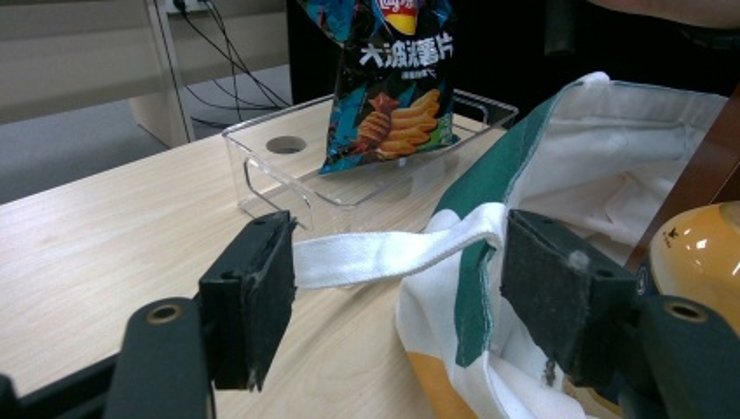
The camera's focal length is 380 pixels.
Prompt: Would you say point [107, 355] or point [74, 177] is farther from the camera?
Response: Point [74, 177].

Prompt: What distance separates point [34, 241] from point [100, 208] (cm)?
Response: 5.5 cm.

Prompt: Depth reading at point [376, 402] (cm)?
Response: 22.0 cm.

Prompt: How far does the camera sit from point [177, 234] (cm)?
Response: 32.8 cm.

